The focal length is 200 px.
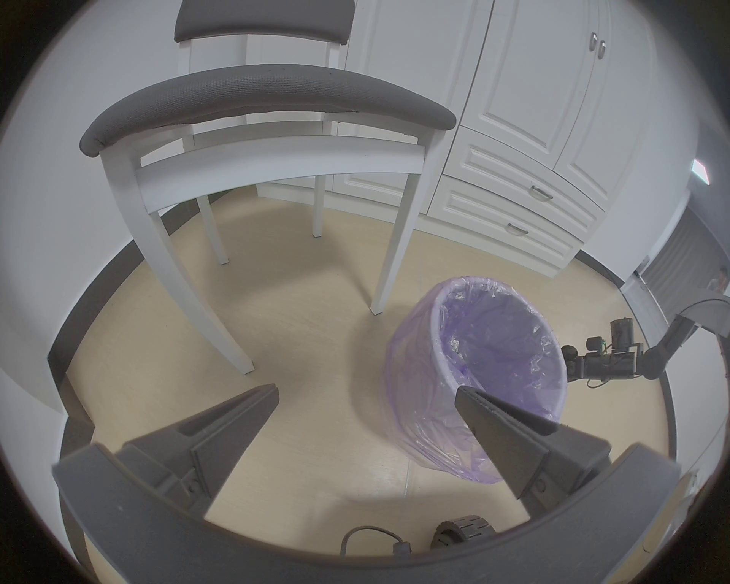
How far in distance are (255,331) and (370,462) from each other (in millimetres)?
367

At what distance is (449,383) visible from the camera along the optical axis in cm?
17.3

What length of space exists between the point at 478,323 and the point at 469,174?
58.7 cm

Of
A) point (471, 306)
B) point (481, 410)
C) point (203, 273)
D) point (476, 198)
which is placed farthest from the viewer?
point (476, 198)

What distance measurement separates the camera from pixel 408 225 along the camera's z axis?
0.313 metres

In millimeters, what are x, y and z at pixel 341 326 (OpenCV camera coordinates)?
(-56, 80, 470)

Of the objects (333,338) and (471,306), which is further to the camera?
(333,338)

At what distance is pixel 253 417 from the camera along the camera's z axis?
0.230 feet

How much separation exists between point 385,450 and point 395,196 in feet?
2.644

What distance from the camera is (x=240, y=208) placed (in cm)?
75.4

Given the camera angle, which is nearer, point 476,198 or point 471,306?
point 471,306

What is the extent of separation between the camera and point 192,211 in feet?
2.187

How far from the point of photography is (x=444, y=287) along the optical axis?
0.257 metres

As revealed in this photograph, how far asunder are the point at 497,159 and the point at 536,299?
58.1 centimetres

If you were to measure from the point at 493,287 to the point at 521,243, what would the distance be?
2.313 feet

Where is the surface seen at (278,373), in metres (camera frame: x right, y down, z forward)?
(-0.178, 0.167, 0.369)

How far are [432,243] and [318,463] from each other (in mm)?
809

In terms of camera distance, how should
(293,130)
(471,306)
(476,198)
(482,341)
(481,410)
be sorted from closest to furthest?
(481,410) → (471,306) → (482,341) → (293,130) → (476,198)

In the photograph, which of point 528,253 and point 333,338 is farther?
point 528,253

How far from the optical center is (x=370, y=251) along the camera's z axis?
26.74 inches

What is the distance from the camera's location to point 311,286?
0.536 metres

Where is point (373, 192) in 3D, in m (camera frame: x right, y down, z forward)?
(0.038, -0.404, 0.736)

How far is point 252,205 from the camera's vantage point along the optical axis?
77.7 centimetres
